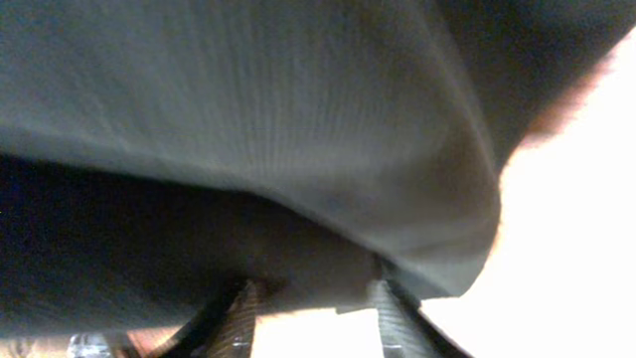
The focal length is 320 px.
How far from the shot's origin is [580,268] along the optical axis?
0.162m

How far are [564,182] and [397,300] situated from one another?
0.148 metres

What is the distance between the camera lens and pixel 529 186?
177 millimetres

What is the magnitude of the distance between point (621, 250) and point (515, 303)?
56 millimetres

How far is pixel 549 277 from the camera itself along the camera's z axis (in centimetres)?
17.0

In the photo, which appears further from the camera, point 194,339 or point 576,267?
point 576,267

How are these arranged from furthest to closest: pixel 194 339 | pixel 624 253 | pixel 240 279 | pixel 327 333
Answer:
pixel 327 333, pixel 624 253, pixel 240 279, pixel 194 339

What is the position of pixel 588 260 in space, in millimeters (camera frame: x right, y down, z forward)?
(138, 42, 161)

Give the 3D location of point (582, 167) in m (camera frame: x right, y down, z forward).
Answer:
(0.137, -0.005, 0.164)

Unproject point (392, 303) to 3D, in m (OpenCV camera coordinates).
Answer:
(0.018, 0.029, 0.075)

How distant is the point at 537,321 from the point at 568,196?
69mm

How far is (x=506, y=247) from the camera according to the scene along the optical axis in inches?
7.19

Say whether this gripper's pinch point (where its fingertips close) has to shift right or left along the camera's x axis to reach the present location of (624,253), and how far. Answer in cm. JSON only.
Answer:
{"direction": "right", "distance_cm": 14.9}

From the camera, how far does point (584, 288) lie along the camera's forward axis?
0.161m

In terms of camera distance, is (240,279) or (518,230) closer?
(240,279)

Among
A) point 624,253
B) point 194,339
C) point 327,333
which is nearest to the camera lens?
point 194,339

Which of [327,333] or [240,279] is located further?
[327,333]

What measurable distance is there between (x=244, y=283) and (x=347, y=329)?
17.8 cm

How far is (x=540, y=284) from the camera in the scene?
172 mm

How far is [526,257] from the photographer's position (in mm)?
177

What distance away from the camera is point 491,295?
0.185 meters

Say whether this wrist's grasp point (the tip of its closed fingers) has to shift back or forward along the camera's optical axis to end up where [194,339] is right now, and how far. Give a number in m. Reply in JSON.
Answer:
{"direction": "back", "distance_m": 0.036}

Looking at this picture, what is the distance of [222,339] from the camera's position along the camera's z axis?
0.209ft

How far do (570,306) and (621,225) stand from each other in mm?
47

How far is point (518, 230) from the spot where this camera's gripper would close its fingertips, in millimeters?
143

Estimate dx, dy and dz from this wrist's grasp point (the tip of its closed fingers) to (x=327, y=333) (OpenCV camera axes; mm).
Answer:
(10, 85, 152)

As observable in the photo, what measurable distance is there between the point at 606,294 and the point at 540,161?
0.071 m
